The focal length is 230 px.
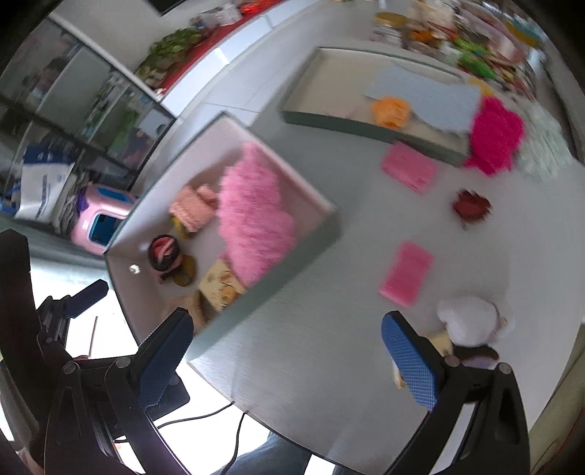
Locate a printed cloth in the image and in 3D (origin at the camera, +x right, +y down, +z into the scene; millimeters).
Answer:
(219, 287), at (-86, 48, 273)

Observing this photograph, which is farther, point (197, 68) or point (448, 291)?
point (197, 68)

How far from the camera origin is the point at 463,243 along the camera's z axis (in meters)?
0.219

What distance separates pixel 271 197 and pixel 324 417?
0.284 m

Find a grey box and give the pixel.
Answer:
(322, 234)

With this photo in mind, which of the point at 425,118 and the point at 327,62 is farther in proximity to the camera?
the point at 327,62

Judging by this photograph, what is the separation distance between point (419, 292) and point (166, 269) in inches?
13.17

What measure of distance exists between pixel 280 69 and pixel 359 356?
1493 millimetres

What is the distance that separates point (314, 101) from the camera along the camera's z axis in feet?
1.021

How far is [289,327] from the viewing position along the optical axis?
0.266 metres

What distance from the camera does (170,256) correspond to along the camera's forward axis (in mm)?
289

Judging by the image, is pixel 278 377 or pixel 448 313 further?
pixel 278 377

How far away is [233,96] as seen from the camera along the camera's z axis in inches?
44.17

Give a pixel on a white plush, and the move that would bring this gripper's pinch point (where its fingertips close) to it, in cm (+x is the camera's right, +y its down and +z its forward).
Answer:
[471,322], offset (18.0, 3.5, 2.7)

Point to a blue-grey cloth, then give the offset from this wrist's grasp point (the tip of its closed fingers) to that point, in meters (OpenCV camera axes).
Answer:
(427, 98), offset (0.222, -0.276, 0.114)

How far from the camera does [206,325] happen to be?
19.1 cm

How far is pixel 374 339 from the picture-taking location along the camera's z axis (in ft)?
0.767

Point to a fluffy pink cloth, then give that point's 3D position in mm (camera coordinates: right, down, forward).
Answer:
(255, 223), at (-33, -27, 232)

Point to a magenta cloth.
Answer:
(495,135)

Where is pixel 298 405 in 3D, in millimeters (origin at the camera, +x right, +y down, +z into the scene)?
(15, 203, 241)

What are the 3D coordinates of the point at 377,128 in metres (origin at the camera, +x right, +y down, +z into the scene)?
(0.118, -0.158, 0.247)

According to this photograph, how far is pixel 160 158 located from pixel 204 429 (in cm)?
162.4

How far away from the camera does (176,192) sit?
0.288 metres
